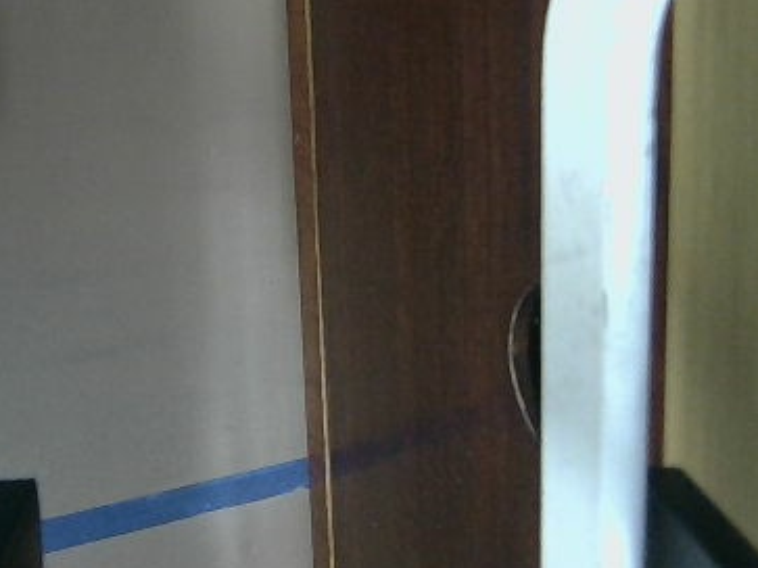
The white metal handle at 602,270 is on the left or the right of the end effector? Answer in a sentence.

Pretty sure it's right.

